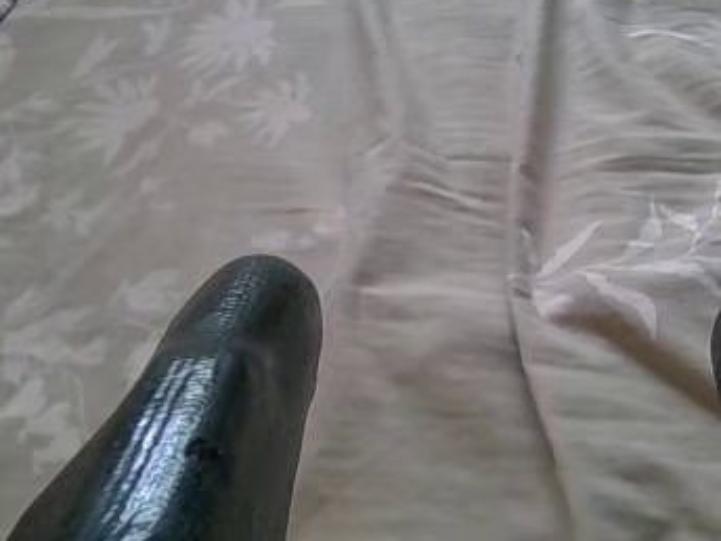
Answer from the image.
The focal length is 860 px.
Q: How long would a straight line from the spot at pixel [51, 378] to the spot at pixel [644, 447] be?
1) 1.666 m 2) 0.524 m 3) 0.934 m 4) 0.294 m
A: 4
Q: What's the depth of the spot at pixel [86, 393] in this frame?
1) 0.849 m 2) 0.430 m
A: 2
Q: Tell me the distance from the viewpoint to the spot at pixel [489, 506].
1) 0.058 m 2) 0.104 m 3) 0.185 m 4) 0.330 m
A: 4
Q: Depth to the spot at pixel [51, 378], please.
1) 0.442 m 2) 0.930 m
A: 1
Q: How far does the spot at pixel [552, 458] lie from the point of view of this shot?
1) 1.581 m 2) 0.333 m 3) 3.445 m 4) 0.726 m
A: 2
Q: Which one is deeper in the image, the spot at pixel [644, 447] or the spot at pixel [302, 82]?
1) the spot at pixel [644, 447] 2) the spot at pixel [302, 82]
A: 2
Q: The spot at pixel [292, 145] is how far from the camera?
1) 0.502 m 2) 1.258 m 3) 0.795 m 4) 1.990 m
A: 1
